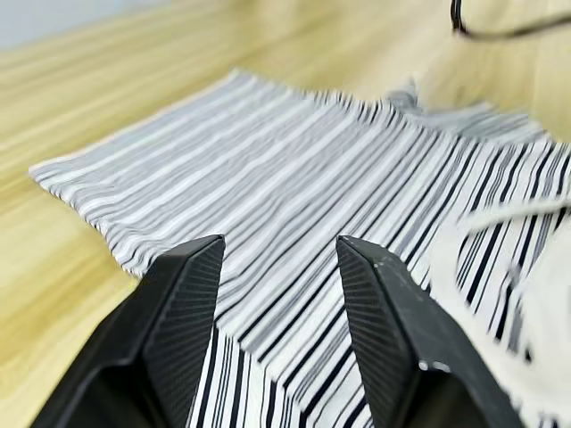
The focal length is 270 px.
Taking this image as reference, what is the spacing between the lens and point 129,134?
31.5cm

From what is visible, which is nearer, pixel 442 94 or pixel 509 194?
pixel 509 194

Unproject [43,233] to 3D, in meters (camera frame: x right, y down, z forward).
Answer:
(-0.200, 0.003, 0.219)

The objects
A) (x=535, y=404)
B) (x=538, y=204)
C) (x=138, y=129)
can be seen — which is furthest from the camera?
(x=138, y=129)

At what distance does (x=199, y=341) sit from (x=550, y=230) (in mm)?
256

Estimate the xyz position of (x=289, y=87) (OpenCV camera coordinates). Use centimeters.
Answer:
(0.1, -19.9, 38.1)

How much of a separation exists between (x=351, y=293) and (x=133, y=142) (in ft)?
1.03

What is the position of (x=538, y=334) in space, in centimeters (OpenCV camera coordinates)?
(14.5, 6.2, 15.6)

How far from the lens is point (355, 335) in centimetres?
8.2

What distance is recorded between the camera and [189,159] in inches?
10.93

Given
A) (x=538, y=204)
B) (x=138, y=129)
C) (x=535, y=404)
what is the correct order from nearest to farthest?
(x=535, y=404) → (x=538, y=204) → (x=138, y=129)

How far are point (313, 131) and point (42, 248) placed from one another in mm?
269

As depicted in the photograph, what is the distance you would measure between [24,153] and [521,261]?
484 millimetres

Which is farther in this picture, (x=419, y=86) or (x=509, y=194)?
(x=419, y=86)

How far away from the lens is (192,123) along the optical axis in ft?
1.07

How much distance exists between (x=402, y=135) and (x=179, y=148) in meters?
0.24

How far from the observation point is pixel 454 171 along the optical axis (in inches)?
9.90

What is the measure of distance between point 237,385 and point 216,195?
6.02 inches

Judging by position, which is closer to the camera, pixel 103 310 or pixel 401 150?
pixel 103 310

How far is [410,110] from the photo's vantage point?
326 millimetres

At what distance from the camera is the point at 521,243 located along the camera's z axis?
0.20m

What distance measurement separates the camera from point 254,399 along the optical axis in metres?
0.14

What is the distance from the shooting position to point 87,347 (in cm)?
5.3
